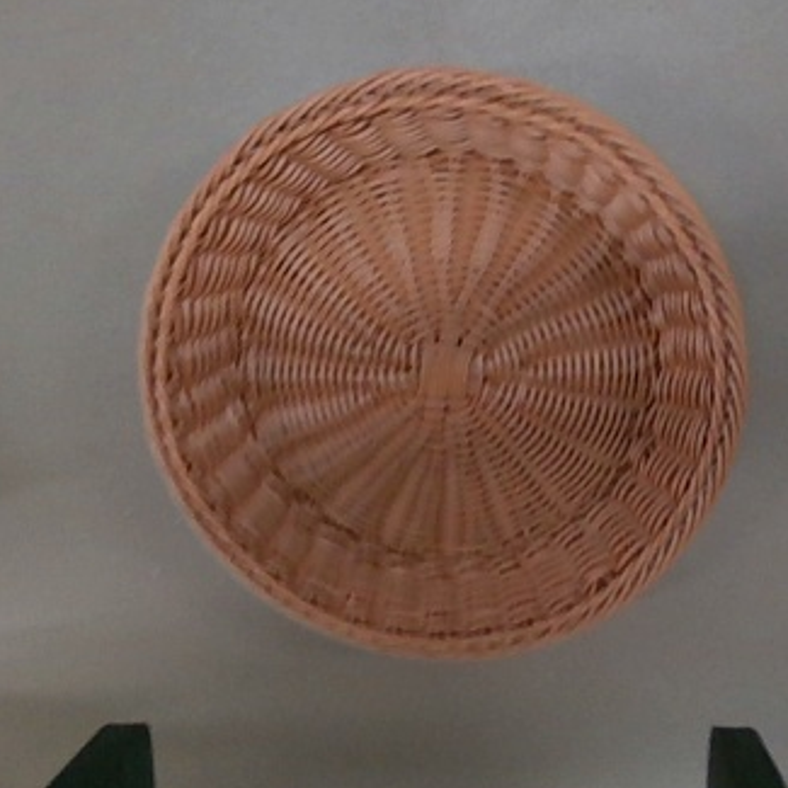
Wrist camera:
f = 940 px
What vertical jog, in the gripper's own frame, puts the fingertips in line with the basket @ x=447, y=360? The gripper should go 3.8 centimeters up.
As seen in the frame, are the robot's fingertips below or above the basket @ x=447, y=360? The robot's fingertips appear below the basket @ x=447, y=360 in the frame.
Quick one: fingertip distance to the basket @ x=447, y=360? 34.4 centimeters in a straight line.
